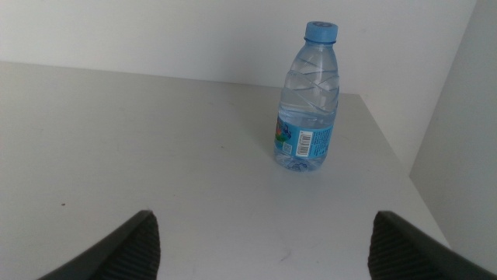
Input: fingertips—the blue cap distance (centimeters)? Answer in a sentence.
Output: Measured from the fingertips, the blue cap is 27 centimeters away.
